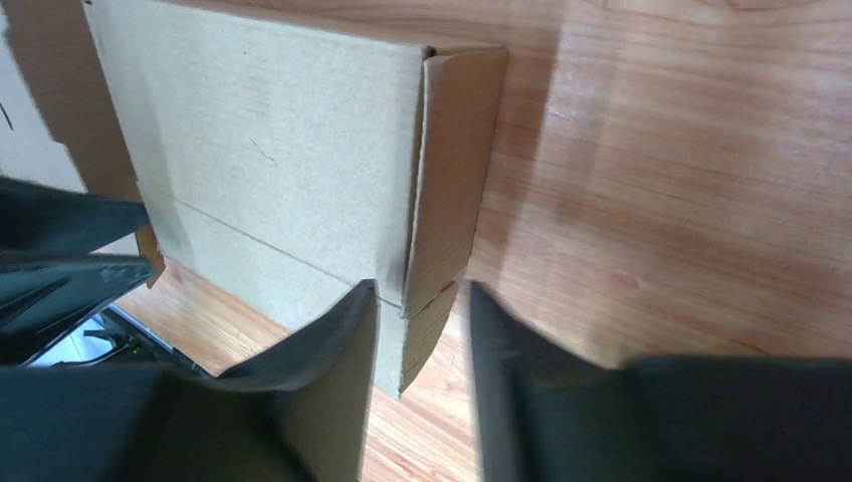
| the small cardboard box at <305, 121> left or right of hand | Left |
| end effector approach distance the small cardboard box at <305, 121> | 3.6 cm |
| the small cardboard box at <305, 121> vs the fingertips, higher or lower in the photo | Higher |
